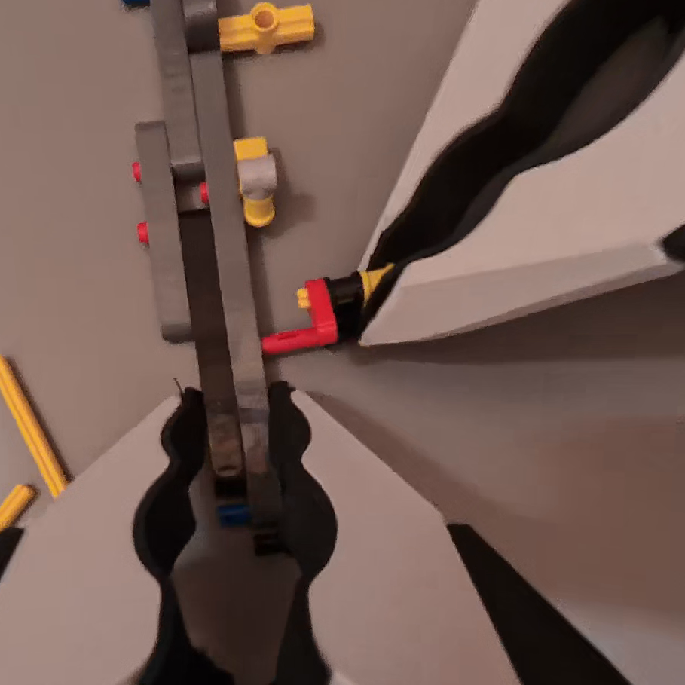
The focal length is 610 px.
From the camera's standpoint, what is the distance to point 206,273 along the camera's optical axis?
0.508 feet

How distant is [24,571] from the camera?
76 mm

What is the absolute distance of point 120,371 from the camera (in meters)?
0.15

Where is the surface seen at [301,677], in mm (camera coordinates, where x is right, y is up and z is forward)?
(-5, -43, 71)

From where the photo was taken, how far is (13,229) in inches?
6.04

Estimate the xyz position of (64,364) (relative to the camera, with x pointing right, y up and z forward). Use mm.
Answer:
(-70, -6, 146)

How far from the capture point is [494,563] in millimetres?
89

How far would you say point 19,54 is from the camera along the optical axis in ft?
0.54

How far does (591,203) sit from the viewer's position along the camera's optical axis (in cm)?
10.4

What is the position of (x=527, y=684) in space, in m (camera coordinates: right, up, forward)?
(0.022, -0.040, 0.069)

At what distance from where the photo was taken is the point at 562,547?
0.499ft

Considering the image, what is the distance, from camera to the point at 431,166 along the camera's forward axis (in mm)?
130
